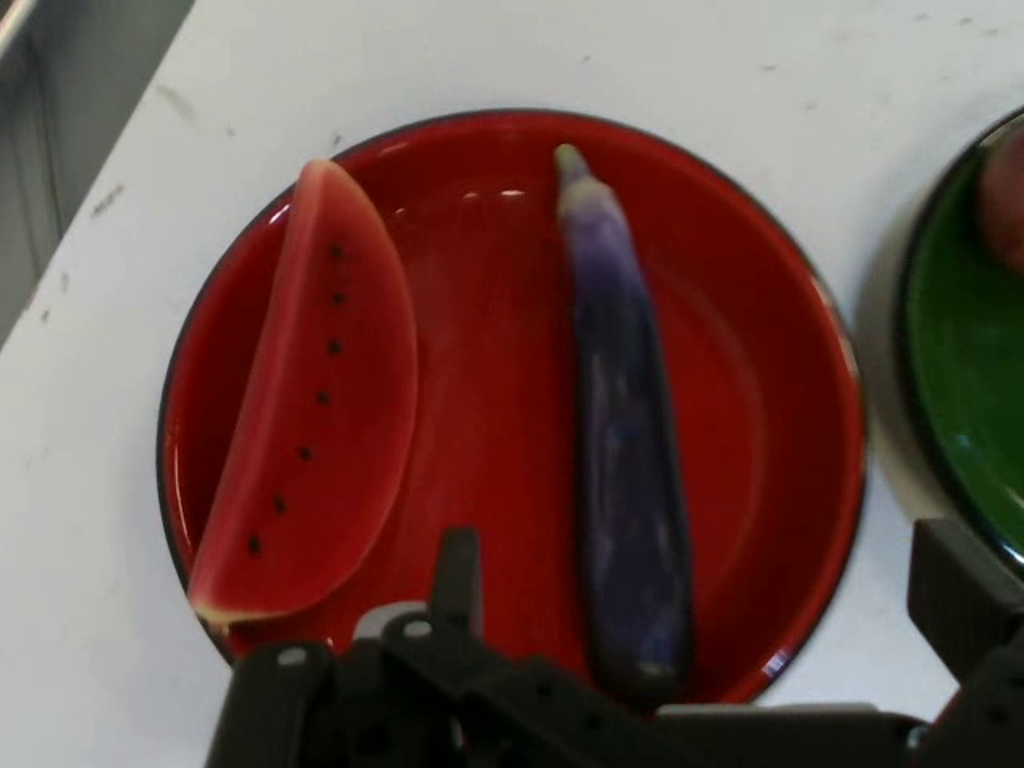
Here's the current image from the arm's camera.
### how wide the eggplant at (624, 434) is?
3.3 centimeters.

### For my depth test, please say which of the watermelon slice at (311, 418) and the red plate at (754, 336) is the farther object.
The red plate.

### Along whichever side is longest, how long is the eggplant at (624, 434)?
18.4 centimeters.

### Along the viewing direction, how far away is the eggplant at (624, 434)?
32.6 centimeters.

